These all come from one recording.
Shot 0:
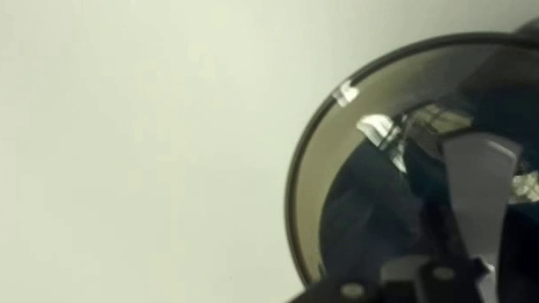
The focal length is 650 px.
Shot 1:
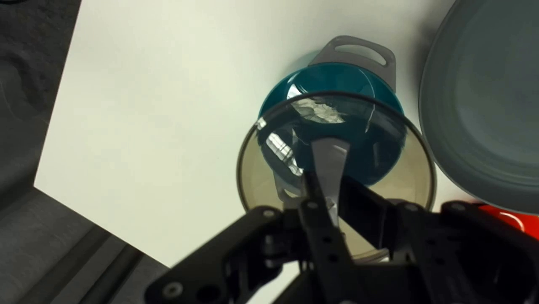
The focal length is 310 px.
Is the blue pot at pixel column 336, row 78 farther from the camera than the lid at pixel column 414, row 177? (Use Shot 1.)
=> Yes
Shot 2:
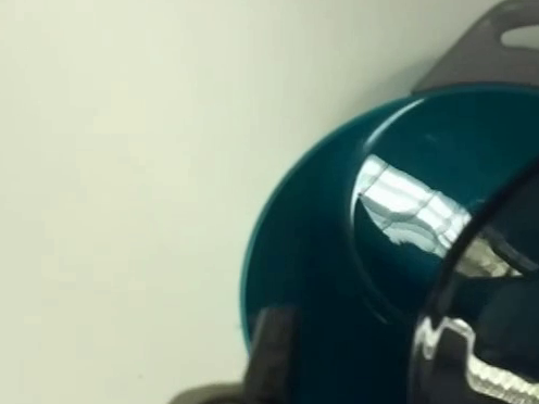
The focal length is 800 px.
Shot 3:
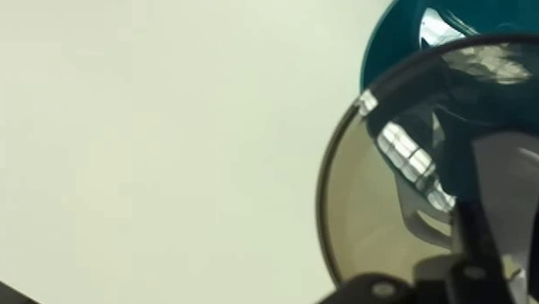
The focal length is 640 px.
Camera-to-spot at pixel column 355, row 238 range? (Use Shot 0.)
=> Approx. 7.2 inches
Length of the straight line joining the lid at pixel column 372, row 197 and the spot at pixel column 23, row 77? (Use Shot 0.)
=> Approx. 8.1 inches
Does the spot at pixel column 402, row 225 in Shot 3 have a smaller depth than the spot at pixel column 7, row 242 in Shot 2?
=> Yes
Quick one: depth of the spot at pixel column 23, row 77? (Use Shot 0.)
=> Approx. 12.6 inches
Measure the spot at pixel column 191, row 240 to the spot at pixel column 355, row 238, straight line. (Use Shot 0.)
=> Approx. 6.1 inches
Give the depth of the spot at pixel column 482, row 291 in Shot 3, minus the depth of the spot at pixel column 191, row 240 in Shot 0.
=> -8.2 inches
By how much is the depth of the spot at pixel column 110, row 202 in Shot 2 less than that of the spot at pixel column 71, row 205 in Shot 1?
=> 6.6 inches
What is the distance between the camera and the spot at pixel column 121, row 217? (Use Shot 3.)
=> Approx. 17.5 inches
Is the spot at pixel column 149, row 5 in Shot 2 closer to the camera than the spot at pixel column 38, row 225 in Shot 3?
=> Yes
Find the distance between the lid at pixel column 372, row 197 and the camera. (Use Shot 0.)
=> Approx. 7.0 inches
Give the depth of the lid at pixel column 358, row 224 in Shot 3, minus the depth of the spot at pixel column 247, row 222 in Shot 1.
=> 3.1 inches
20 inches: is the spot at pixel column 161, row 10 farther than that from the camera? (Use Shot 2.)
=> No
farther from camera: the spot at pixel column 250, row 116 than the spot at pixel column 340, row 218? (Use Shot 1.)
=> Yes
